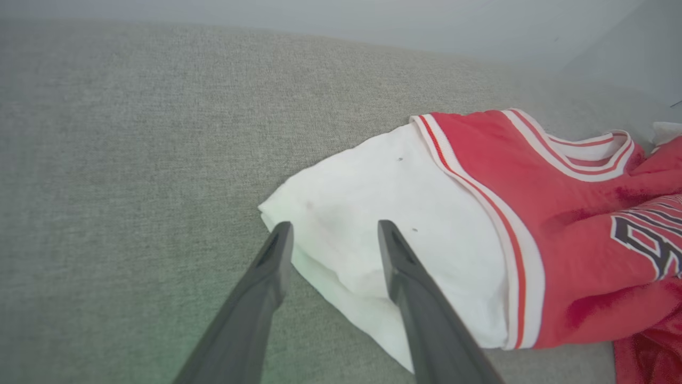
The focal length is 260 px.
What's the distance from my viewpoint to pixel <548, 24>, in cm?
The camera is 35.3 centimeters from pixel <548, 24>.
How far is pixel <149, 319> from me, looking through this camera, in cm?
Roughly 12.1 centimeters from the viewpoint.
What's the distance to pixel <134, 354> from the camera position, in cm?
Somewhere near 11.4 centimeters.
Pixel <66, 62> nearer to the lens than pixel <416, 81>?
Yes
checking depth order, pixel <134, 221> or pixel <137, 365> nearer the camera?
Pixel <137, 365>, by the look of it.
